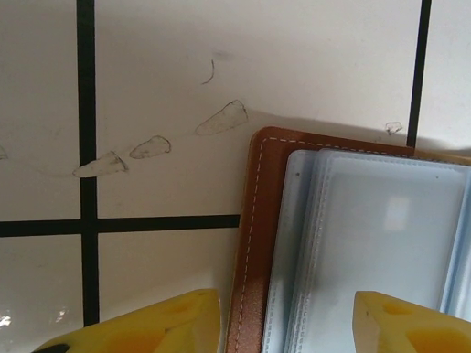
> To get the tool pointing straight at the brown stitched cover located at (273,144), which way do I go and by how much?
1. left 0.4 centimetres / down 3.5 centimetres
2. left 0.4 centimetres / up 3.5 centimetres
2
> For this image, determine the depth of the brown stitched cover located at (273,144).
1. 19.0 centimetres
2. 10.1 centimetres
2
